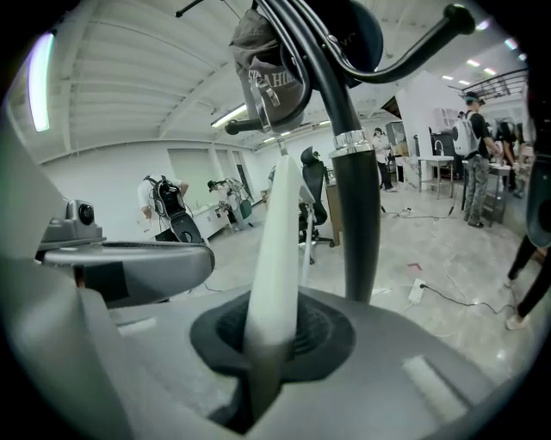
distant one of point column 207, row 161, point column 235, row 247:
point column 207, row 161
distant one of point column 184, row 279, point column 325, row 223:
point column 325, row 223
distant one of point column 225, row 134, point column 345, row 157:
point column 225, row 134
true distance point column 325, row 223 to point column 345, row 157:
2.17 m
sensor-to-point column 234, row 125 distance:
0.15 m
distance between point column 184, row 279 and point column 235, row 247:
2.40 m
